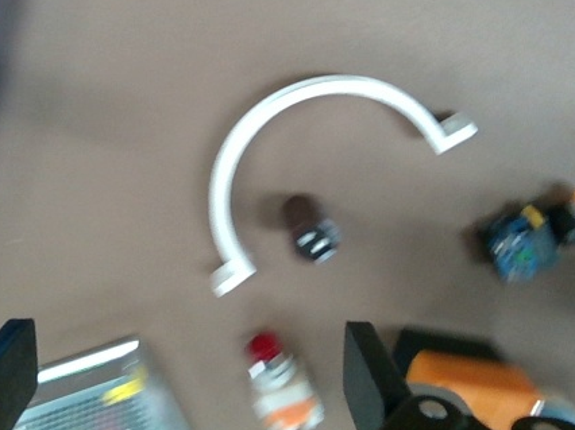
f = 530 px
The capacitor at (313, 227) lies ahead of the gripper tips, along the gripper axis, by 15.4 cm.
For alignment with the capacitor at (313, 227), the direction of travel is right.
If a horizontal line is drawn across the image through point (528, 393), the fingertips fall above it.
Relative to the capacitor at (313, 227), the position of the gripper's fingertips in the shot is lower.
